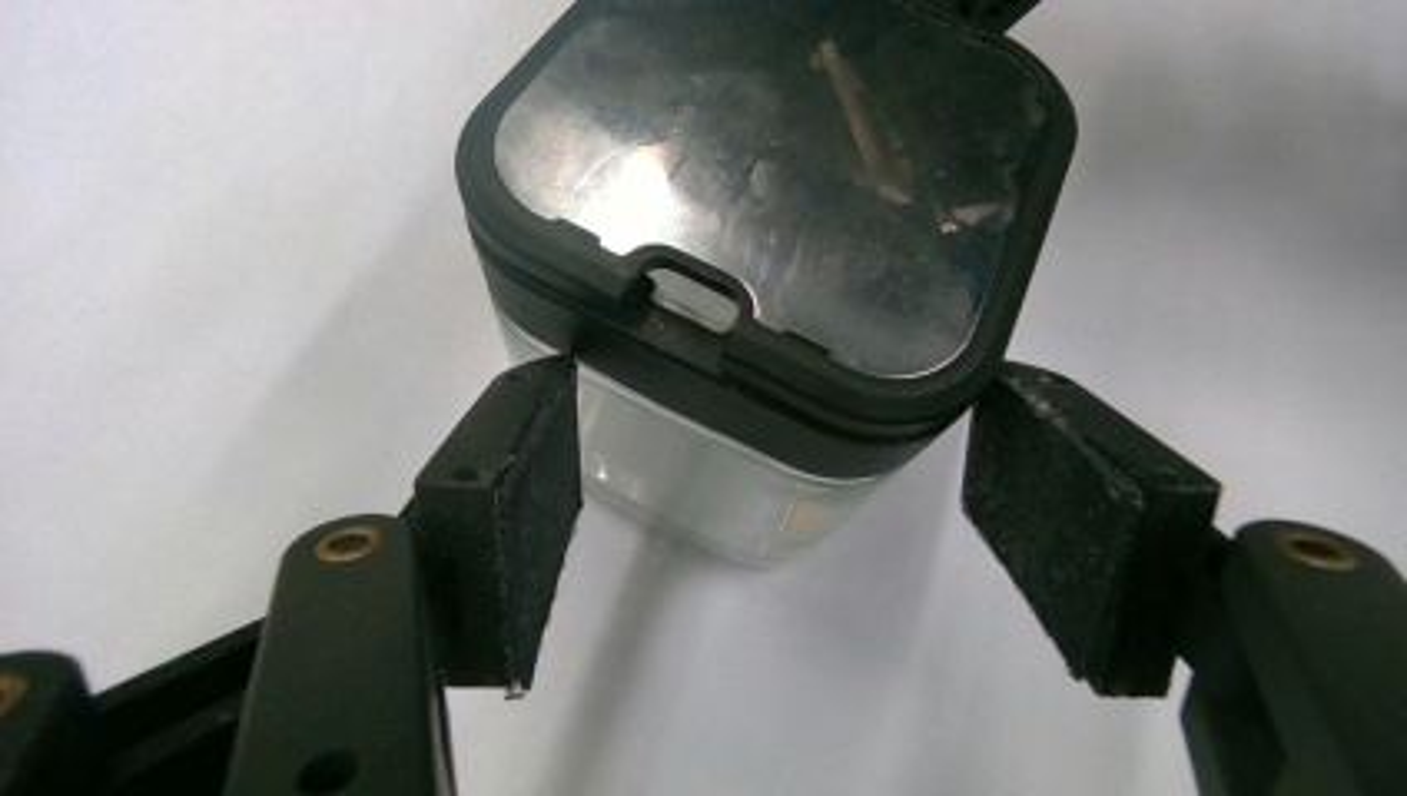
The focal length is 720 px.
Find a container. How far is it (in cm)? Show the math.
Location: (758, 174)
Edge pixels: (458, 161), (1003, 342)
Span in pixels = √((1003 - 458)² + (342 - 161)²) = 574 px
Actual span ≈ 7.7 cm
Distance from the camera = focal length · actual span / span in pixels = 720 · 7.7 / 574 = 9.7 cm
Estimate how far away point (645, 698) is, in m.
0.15
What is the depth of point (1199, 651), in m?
0.07
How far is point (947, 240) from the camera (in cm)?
9.9
